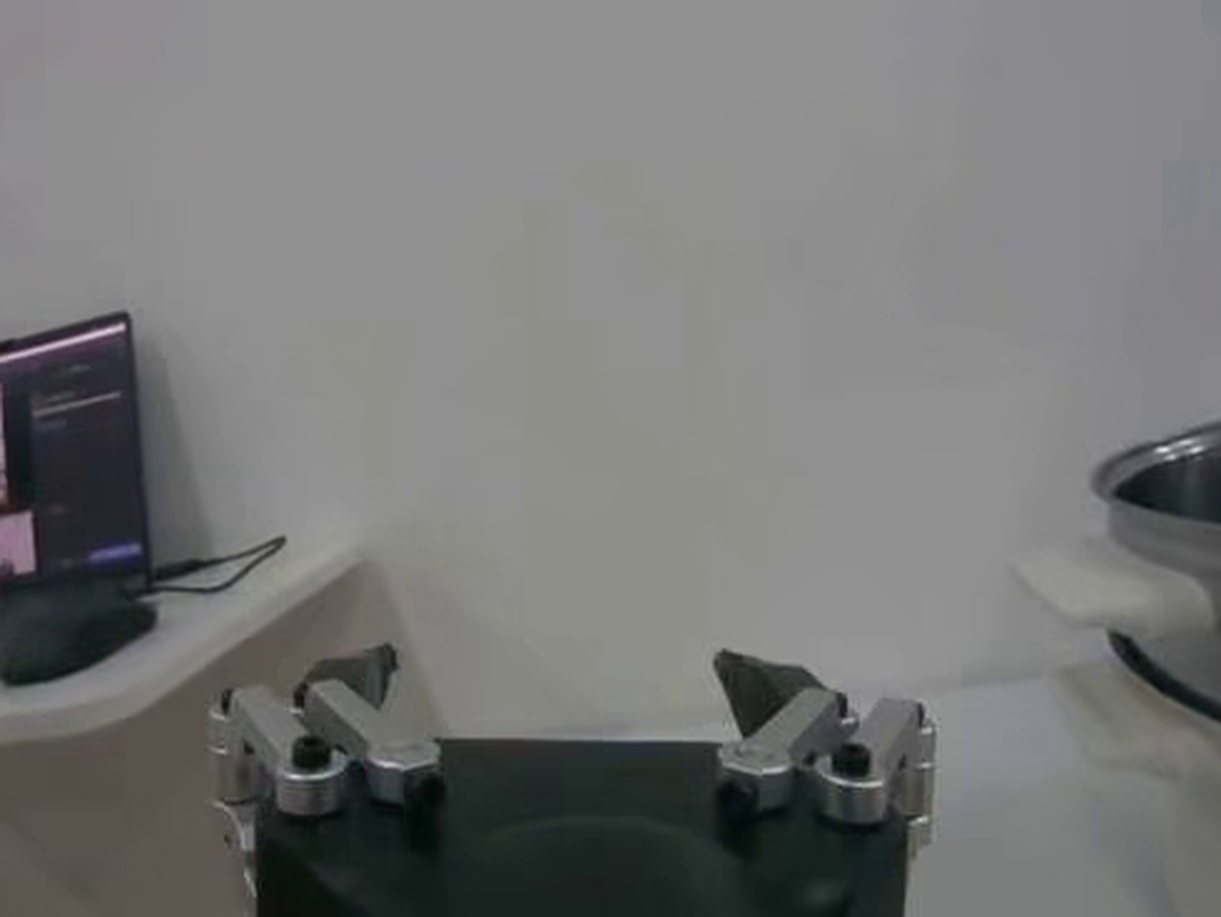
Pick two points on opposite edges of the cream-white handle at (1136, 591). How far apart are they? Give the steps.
Real size ≈ 7.7 cm
Edges: (1014, 569), (1213, 605)
Apparent size = √((1213 - 1014)² + (605 - 569)²) = 202 px
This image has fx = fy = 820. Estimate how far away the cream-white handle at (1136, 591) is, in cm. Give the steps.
Depth = focal length · real size / apparent size = 820 · 7.7 / 202 = 31.3 cm
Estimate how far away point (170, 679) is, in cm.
48.2
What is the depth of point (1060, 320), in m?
0.622
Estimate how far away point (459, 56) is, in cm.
70.1
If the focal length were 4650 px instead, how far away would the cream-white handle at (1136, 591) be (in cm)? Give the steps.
Depth = focal length · real size / apparent size = 4650 · 7.7 / 202 = 177.3 cm
